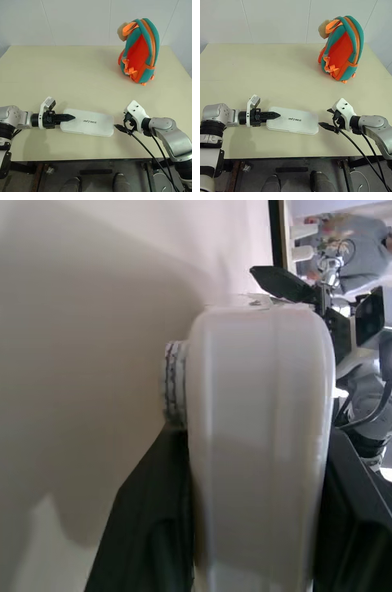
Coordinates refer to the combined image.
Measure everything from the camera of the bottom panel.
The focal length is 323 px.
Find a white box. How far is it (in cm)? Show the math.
Pixel: (258, 445)
Endpoints: (189, 448), (327, 448)
Apparent size = 327 − 189 = 138 px
Real size ≈ 2.7 cm
Depth = focal length × real size ÷ apparent size = 323 × 2.7 ÷ 138 = 6.3 cm
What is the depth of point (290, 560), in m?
0.065
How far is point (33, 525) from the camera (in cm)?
7.7
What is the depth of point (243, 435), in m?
0.061
